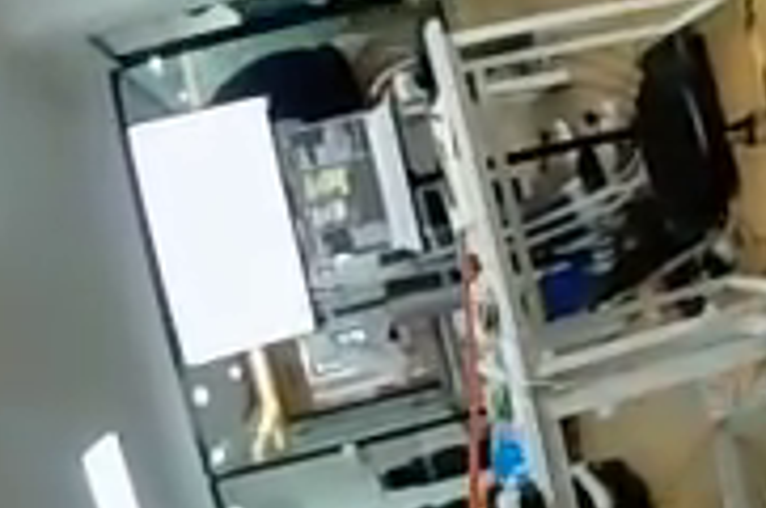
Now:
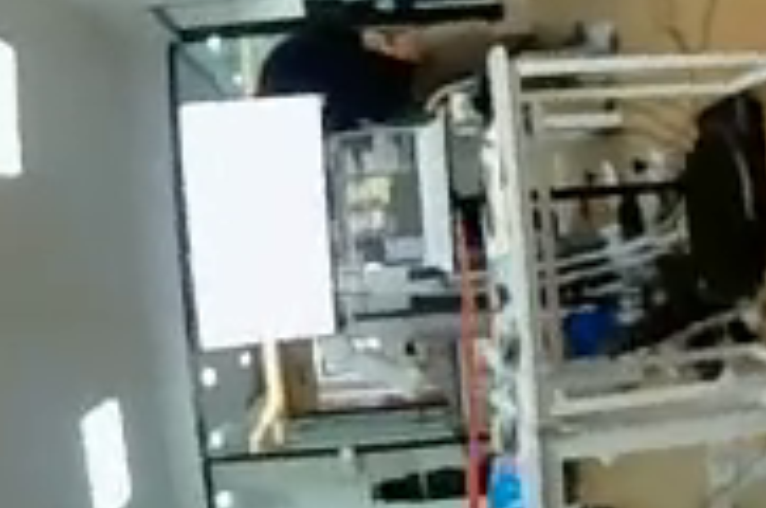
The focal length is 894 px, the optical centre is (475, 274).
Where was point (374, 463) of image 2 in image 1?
[377, 454]
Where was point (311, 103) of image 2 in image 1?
[256, 107]
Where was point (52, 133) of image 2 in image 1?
[8, 177]
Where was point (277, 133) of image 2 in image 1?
[228, 142]
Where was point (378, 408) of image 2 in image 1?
[374, 399]
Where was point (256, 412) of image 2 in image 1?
[254, 422]
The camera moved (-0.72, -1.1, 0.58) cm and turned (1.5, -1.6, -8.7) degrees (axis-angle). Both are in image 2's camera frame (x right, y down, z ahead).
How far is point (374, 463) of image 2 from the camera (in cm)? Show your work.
In image 1: (377, 454)
Lens distortion: small
Without the rotation = (377, 454) rotated by (-1.5, 1.6, 8.7) degrees = (374, 463)
Shift in x = 374 - 374 = 0 px, too small to triangulate
Depth by eye ≈ 586.2 cm
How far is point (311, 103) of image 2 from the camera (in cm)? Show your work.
In image 1: (256, 107)
Lens distortion: too large to triangulate
Depth by eye ≈ 216.4 cm
